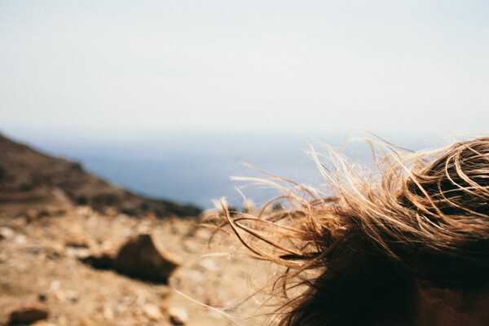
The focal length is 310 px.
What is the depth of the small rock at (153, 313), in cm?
281.6
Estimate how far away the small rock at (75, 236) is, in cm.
373.6
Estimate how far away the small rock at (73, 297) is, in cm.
271.8
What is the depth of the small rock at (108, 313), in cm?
264.1
